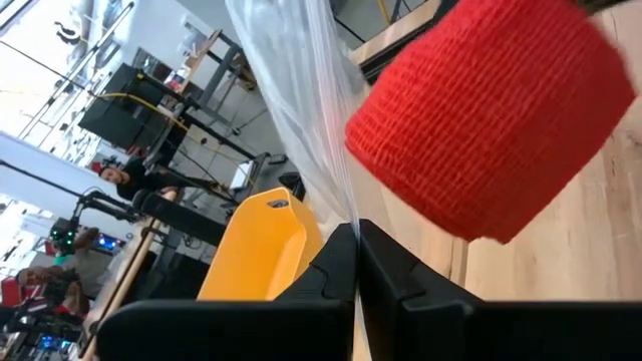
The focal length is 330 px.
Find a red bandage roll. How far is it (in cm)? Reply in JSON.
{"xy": [489, 114], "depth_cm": 6.9}
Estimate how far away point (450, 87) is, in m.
0.07
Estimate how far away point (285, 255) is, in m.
0.60
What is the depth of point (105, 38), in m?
4.00
